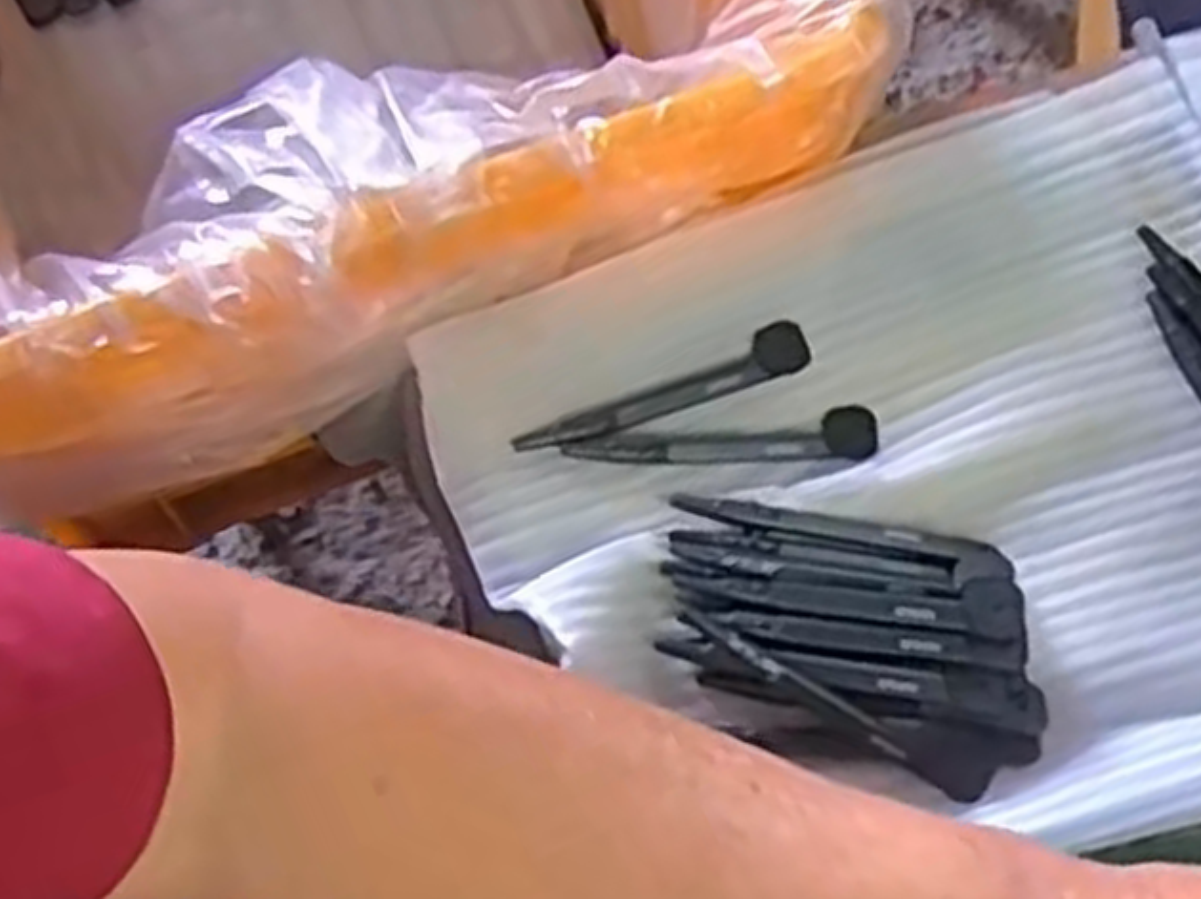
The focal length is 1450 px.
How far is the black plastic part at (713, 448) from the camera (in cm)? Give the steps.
Edges: (559, 448), (879, 438)
True size ≈ 10.0 cm
Size in the image = √((879 - 559)² + (448 - 438)²) = 320 px
Distance from the camera = focal length · true size / size in the image = 1450 · 10.0 / 320 = 45.3 cm
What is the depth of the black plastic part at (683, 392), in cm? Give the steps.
Edges: (511, 442), (807, 339)
True size ≈ 9.8 cm
Size in the image = √((807 - 511)² + (442 - 339)²) = 313 px
Distance from the camera = focal length · true size / size in the image = 1450 · 9.8 / 313 = 45.4 cm
